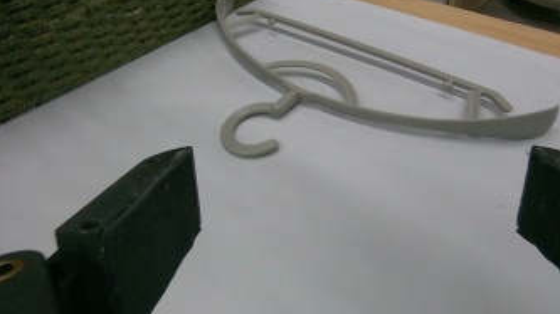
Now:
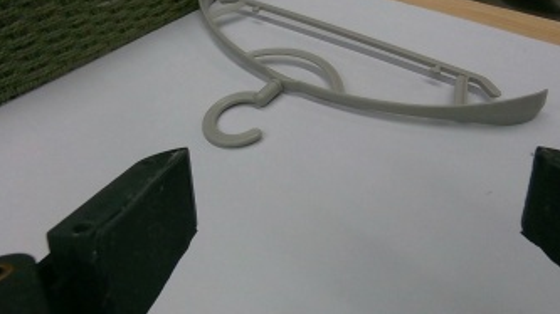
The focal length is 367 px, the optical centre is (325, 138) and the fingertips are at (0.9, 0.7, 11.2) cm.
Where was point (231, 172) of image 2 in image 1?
[248, 181]
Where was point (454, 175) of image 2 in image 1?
[467, 188]
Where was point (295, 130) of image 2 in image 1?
[310, 141]
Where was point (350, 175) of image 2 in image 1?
[364, 186]
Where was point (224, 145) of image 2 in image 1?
[241, 155]
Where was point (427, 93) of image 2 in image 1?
[440, 107]
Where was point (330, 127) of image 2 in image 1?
[345, 139]
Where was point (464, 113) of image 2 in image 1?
[477, 127]
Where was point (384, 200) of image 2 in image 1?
[397, 211]
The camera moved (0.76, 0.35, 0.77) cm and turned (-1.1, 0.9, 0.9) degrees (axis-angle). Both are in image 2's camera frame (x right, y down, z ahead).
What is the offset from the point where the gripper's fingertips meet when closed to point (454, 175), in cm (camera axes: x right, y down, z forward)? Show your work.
Match in image 1: (467, 188)
Lens distortion: small
Without the rotation = (467, 188) rotated by (1.1, -0.9, -0.9) degrees = (461, 178)
Shift in x = 461 − 454 = 7 px, too small to triangulate
Depth ≈ 26.2 cm
Right of the camera = (x − centre x) × depth / focal length = (454 − 325) × 26.2 / 367 = 9.2 cm
Down from the camera = (y − centre y) × depth / focal length = (175 − 138) × 26.2 / 367 = 2.6 cm
From the fingertips = (right, down, depth) − fingertips = (9.2, 2.6, 26.2) − (0.9, 0.7, 11.2) = (8.3, 1.9, 15.0) cm
Between the fingers? no
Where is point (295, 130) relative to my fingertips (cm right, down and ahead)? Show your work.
Match in image 1: (310, 141)
Lens distortion: small
Without the rotation = (310, 141) rotated by (1.1, -0.9, -0.9) degrees = (304, 134)
Shift in x = 304 − 295 = 9 px, too small to triangulate
Depth ≈ 30.3 cm
Right of the camera = (x − centre x) × depth / focal length = (295 − 325) × 30.3 / 367 = -2.5 cm
Down from the camera = (y − centre y) × depth / focal length = (130 − 138) × 30.3 / 367 = -0.7 cm
From the fingertips = (right, down, depth) − fingertips = (-2.5, -0.7, 30.3) − (0.9, 0.7, 11.2) = (-3.4, -1.4, 19.1) cm
Between the fingers? no
